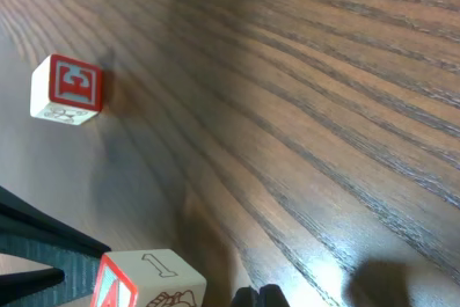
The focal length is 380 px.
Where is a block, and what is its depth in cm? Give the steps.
Location: (65, 79)
Opposite edges: (32, 87), (101, 91)
Size in the image = sqrt((101 - 32)^2 + (91 - 87)^2) = 69 px
Real size ≈ 4.0 cm
Depth = focal length * real size / size in the image = 380 * 4.0 / 69 = 22.0 cm
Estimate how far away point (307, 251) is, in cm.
11.5
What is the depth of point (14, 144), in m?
0.356
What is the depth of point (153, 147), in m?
0.182
